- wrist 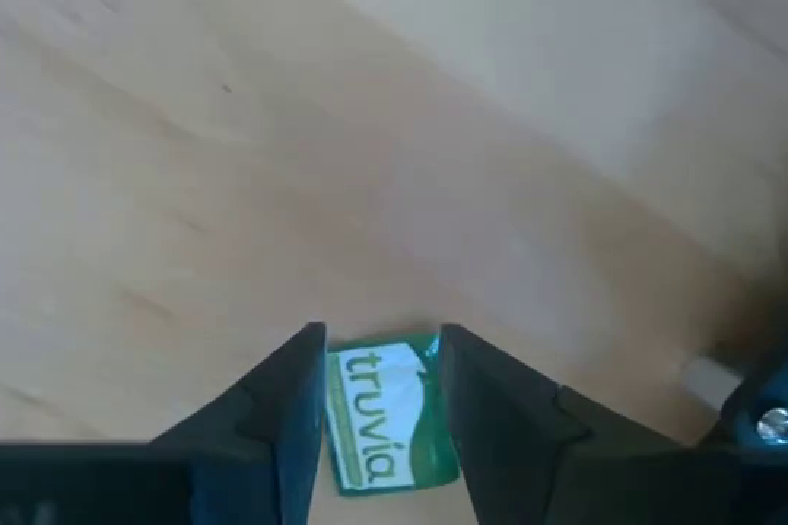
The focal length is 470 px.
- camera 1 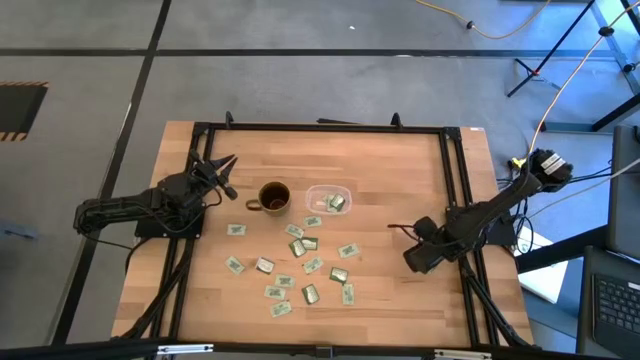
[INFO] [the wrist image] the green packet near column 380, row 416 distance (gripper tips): 1.5 in
